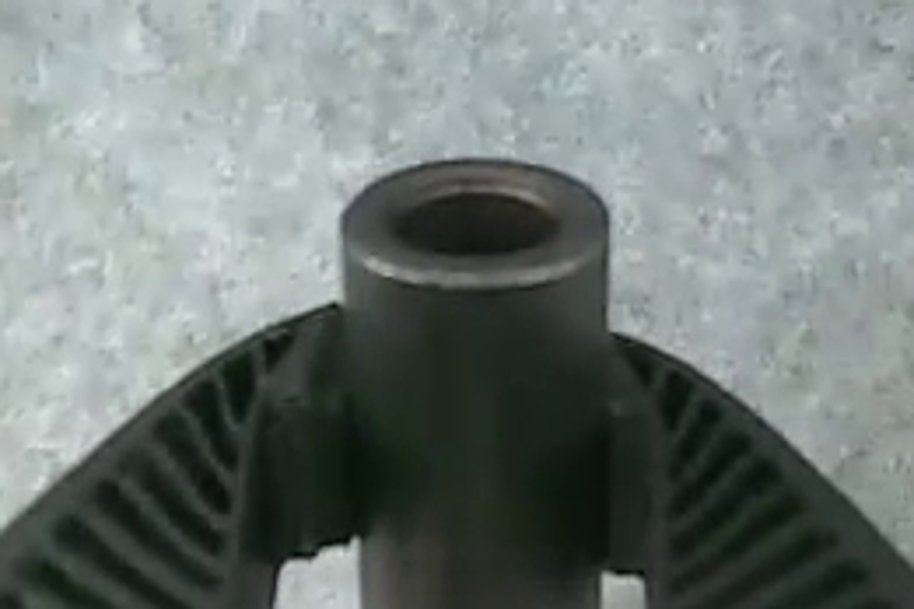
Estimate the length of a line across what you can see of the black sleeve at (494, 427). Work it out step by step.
Real size ~ 1.9 cm
Edges: (361, 434), (606, 422)
Apparent size = sqrt((606 - 361)**2 + (434 - 422)**2) = 245 px
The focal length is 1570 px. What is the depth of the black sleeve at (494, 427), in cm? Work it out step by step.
Distance from the camera = focal length * real size / apparent size = 1570 * 1.9 / 245 = 12.2 cm
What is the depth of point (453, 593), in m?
0.122
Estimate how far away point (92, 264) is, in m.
0.245
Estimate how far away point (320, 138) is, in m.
0.238
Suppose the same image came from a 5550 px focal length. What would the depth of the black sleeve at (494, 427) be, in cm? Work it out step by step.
Distance from the camera = focal length * real size / apparent size = 5550 * 1.9 / 245 = 43.0 cm
